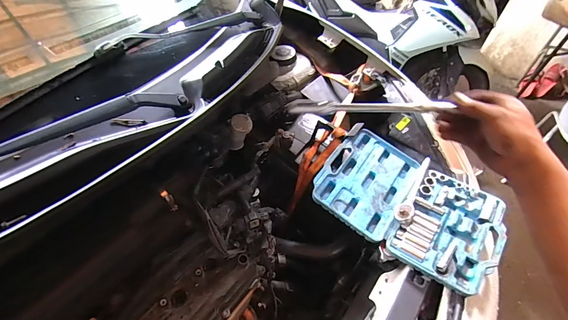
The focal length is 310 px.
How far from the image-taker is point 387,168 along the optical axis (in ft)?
2.426

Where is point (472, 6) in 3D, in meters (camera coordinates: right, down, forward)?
(0.931, -0.757, 1.515)

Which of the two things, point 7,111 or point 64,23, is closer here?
point 7,111

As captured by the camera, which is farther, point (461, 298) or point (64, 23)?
point (64, 23)

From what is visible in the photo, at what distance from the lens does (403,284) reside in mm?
612

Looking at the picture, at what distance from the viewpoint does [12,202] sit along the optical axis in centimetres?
46.4

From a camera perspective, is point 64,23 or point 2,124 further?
point 64,23

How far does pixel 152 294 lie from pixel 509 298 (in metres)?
1.439

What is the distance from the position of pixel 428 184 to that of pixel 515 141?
0.347 m

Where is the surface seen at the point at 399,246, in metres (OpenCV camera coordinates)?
(0.236, 0.178, 0.628)

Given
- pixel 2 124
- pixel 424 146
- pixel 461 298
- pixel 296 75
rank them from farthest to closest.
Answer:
pixel 296 75
pixel 424 146
pixel 461 298
pixel 2 124

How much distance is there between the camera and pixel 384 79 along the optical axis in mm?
915

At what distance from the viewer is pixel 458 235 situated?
25.47 inches

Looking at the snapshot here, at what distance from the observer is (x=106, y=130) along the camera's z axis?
56.6cm

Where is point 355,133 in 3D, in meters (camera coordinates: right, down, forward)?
(0.175, -0.065, 0.758)

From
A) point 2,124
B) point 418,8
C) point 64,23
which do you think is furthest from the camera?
point 418,8

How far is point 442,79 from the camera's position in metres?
1.796

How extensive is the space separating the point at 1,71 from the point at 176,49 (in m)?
0.862

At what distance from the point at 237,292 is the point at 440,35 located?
1593 mm

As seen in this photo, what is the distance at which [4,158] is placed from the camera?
50.1cm

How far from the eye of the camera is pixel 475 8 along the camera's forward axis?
59.68 inches

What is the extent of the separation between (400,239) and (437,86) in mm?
1495

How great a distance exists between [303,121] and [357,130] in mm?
175
